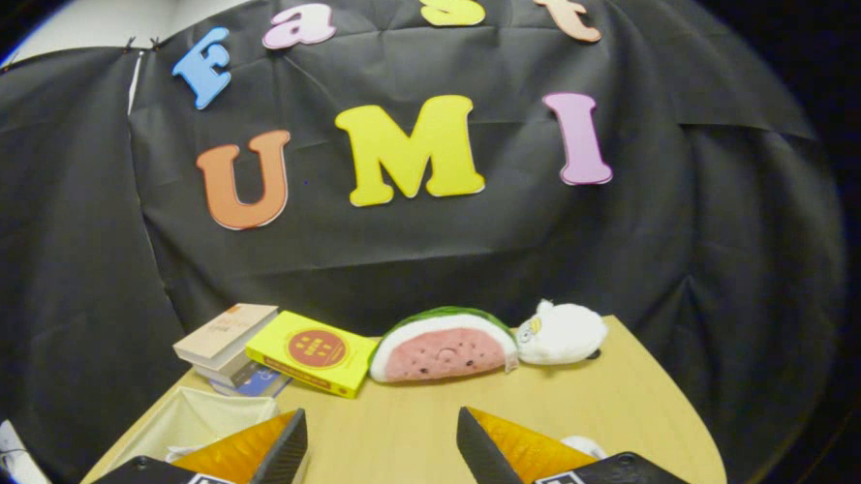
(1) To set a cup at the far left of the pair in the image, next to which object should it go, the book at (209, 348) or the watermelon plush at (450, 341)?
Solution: the book
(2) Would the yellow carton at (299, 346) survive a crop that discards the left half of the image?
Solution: no
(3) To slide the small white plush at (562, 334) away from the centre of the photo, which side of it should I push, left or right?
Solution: left
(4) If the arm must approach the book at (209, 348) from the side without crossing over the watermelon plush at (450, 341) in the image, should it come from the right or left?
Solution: left
